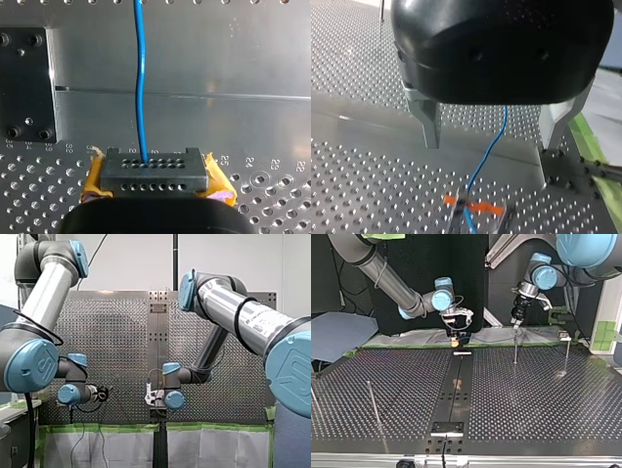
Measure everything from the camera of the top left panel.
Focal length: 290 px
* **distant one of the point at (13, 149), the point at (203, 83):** point at (13, 149)
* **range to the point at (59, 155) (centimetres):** 27
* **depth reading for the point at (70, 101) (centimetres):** 25
